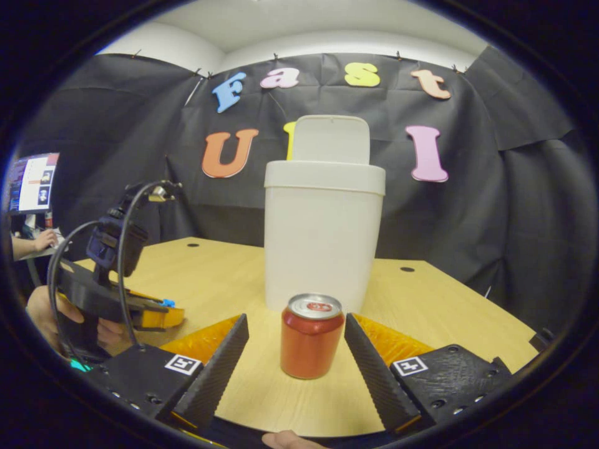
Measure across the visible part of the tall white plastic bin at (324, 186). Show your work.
True size ≈ 17.8 cm
Opposite edges: (265, 211), (380, 215)
Size in the image = √((380 - 265)² + (215 - 211)²) = 115 px
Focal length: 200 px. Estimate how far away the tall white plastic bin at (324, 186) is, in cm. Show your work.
Depth = focal length × true size / size in the image = 200 × 17.8 / 115 = 31.0 cm
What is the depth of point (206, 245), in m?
0.821
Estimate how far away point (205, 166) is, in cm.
89.7
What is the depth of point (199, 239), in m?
0.928
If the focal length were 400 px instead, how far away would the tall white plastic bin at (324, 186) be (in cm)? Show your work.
Depth = focal length × true size / size in the image = 400 × 17.8 / 115 = 61.9 cm
